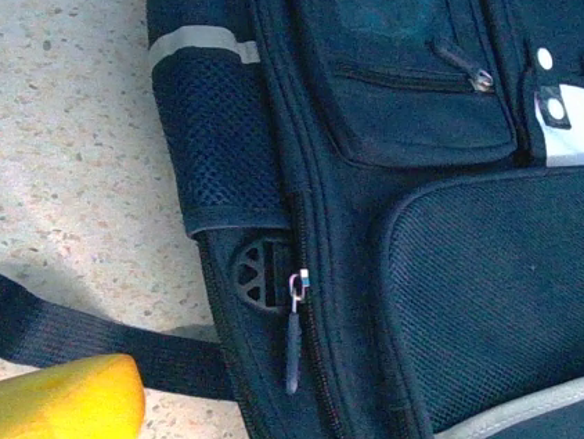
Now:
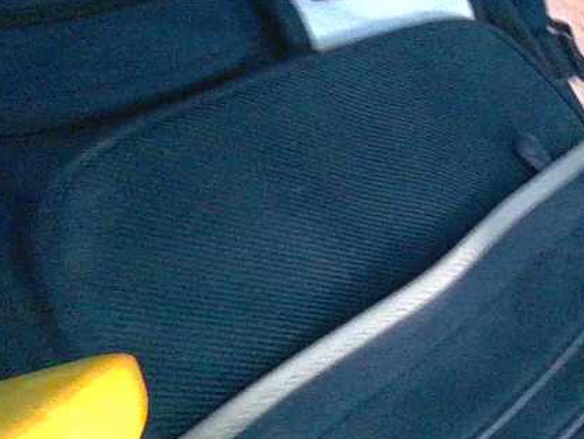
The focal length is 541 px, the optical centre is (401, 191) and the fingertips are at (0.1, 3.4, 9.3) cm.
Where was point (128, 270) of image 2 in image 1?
[426, 290]
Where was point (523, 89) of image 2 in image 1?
out of view
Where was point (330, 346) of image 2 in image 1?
[544, 398]
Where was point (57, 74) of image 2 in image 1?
[398, 128]
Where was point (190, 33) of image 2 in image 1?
[476, 126]
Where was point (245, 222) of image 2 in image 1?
[497, 281]
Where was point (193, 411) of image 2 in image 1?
[452, 414]
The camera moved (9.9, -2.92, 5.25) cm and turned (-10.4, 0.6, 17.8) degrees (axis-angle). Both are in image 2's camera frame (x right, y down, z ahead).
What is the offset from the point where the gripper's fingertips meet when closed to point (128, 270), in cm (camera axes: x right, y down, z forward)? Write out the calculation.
Same point in image 1: (426, 290)
Lens distortion: small
With the camera's turn undone = (426, 290) rotated by (10.4, -0.6, -17.8) degrees = (434, 181)
Parallax in x = 434 - 128 = 306 px
Pixels from centre = 434 - 401 = 33 px
Depth = (focal length * move right - pixels from centre * move ahead) / parallax = (541 * 9.9 - 33 * 5.25) / 306 = (5355.9 - 173.25) / 306 = 5182.65 / 306 = 16.9 cm
Right of the camera = (x - centre x) * depth / focal length = (128 - 401) * 16.9 / 541 = -8.5 cm
Down from the camera = (y - centre y) * depth / focal length = (270 - 191) * 16.9 / 541 = 2.5 cm
From the fingertips = (right, down, depth) - fingertips = (-8.5, 2.5, 16.9) - (0.1, 3.4, 9.3) = (-8.6, -0.9, 7.6) cm
Between the fingers? no
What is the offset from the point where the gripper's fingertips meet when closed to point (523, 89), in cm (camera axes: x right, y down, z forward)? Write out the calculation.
Same point in image 1: out of view, so can't triangulate
Depth by eye ~ 27.1 cm
Right of the camera = (x - centre x) * depth / focal length = (523 - 401) * 27.1 / 541 = 6.1 cm
Down from the camera = (y - centre y) * depth / focal length = (89 - 191) * 27.1 / 541 = -5.1 cm
From the fingertips = (right, down, depth) - fingertips = (6.1, -5.1, 27.1) - (0.1, 3.4, 9.3) = (6.0, -8.5, 17.8) cm
Between the fingers? no
